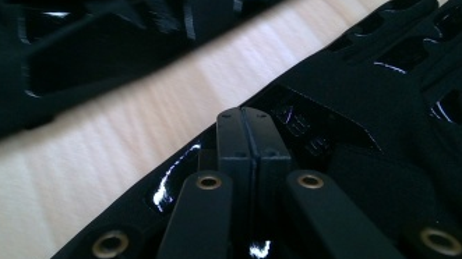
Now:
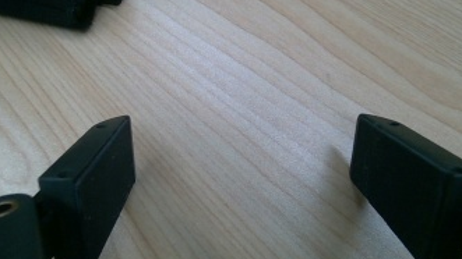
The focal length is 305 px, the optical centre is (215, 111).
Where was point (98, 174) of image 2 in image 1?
on the gripper
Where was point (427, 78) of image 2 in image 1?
out of view
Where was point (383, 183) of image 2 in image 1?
on the gripper
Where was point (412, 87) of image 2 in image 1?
out of view
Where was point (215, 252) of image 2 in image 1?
out of view
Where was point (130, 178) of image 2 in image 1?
on the gripper
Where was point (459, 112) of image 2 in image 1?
out of view
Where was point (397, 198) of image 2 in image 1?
on the gripper
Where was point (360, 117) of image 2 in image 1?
on the gripper
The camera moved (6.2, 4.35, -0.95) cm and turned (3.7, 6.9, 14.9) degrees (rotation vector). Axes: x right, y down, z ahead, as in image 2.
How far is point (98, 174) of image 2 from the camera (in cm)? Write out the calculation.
In image 1: it moves with the camera, so can't triangulate
Depth ≈ 6.5 cm
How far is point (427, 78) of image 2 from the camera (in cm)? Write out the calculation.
In image 1: out of view, so can't triangulate
Depth ≈ 11.9 cm
